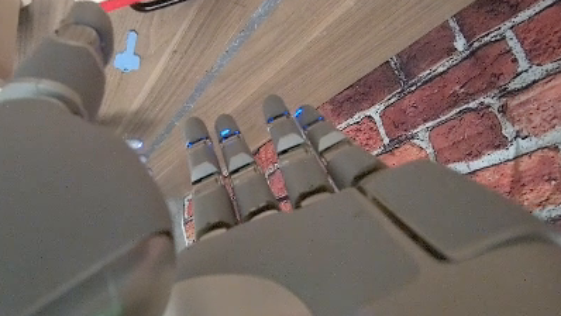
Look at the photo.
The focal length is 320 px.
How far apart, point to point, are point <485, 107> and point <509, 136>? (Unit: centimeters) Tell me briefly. About 4.3 centimetres.
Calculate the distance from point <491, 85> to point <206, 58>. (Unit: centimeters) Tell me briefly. That's roughly 38.3 centimetres.
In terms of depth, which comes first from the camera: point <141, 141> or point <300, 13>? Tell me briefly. It looks like point <300, 13> is nearer.
